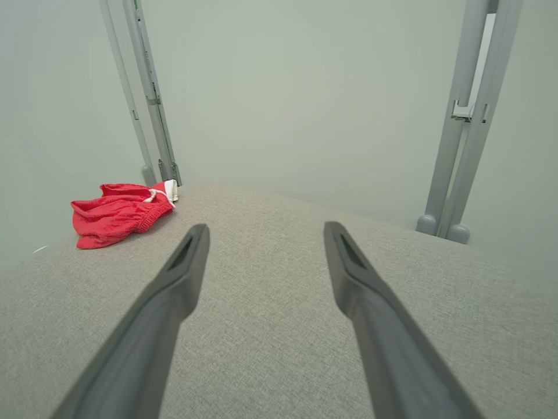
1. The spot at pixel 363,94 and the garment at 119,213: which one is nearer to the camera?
the garment at 119,213
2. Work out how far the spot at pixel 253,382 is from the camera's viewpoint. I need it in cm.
~23.7 centimetres
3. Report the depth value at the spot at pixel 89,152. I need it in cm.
~95.1 centimetres
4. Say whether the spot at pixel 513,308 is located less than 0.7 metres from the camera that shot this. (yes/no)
yes
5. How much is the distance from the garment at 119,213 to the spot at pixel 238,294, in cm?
~25.6 centimetres
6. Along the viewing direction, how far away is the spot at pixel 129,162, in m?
~1.075 metres
